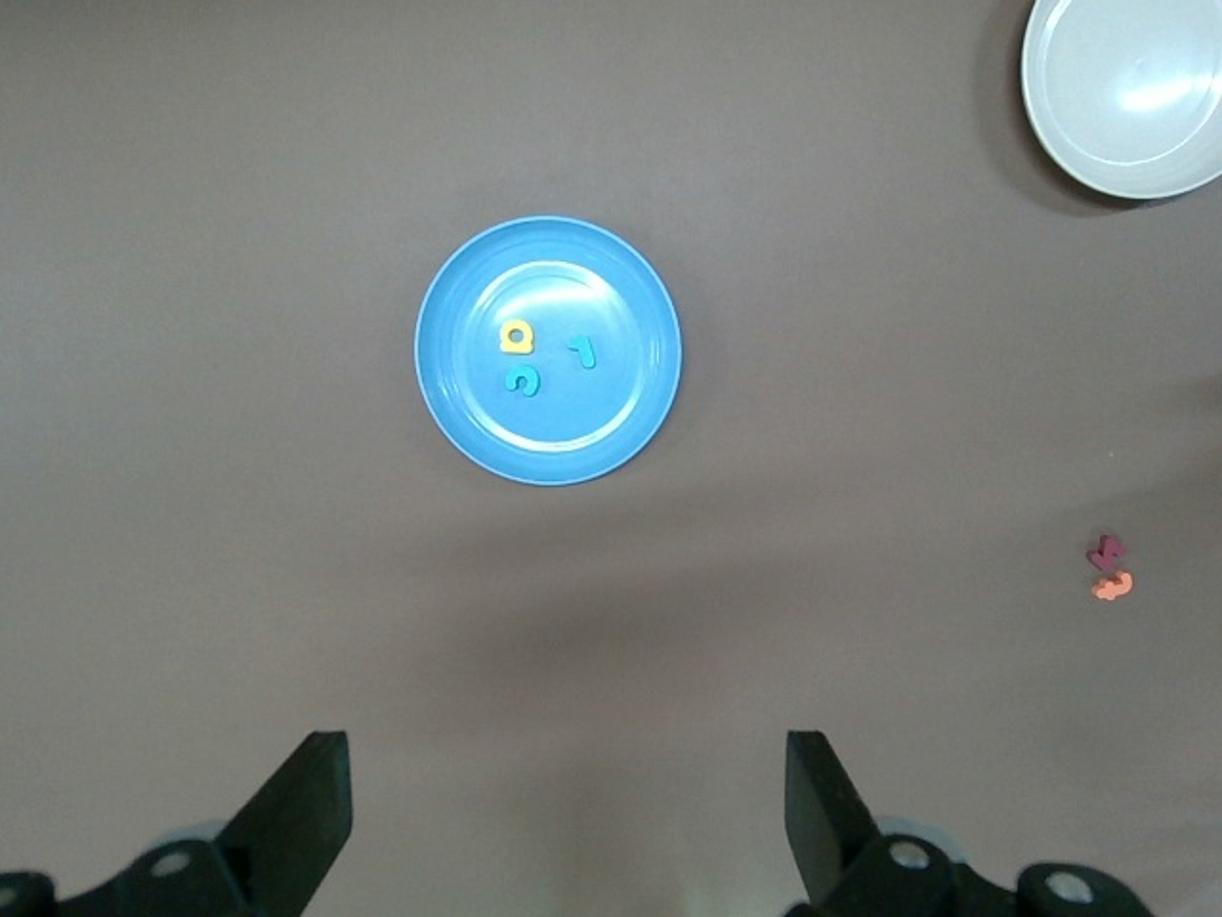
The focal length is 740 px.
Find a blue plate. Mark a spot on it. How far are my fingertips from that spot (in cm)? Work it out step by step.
Where the fingertips would meet: at (570, 746), depth ≈ 16.4 cm
Blue plate: at (611, 411), depth ≈ 57.2 cm
Ahead = object depth - fingertip depth = 57.2 - 16.4 = 40.8 cm
Right of the fingertips ≈ 0.7 cm
Down from the fingertips ≈ -10.5 cm
Straight-line distance = √(ahead² + right² + down²) = √(40.8² + 0.7² + (-10.5)²) = 42.1 cm
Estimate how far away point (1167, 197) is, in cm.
56.5
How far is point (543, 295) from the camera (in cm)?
55.6
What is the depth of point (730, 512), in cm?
59.8
